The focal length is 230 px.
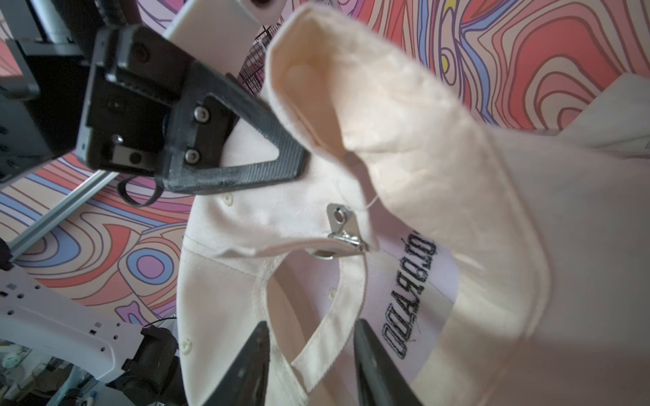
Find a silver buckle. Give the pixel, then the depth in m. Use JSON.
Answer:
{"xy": [342, 230], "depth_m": 0.104}

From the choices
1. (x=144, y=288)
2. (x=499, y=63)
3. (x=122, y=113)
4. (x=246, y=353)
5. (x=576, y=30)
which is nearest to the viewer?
(x=246, y=353)

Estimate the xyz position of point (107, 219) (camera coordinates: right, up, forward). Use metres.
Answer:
(-0.513, -0.040, 0.565)

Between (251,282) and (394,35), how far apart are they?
63.4cm

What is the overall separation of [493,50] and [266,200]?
51.9 cm

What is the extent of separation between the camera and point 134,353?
35.4 centimetres

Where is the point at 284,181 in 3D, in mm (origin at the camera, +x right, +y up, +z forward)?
(-14, 9, 109)

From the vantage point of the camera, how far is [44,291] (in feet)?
0.963

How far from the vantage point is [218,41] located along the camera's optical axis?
140mm

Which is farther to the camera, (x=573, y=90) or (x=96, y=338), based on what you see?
(x=573, y=90)

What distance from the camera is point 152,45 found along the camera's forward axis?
103 millimetres

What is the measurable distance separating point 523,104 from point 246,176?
0.545m

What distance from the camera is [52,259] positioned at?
543 mm

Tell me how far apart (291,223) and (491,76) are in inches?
20.88

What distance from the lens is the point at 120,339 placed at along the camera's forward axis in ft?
1.130

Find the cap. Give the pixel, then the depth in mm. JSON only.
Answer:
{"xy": [439, 148], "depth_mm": 55}

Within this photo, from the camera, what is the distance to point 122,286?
0.618 metres

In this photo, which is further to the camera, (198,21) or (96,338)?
(96,338)

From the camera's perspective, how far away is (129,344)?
351 millimetres
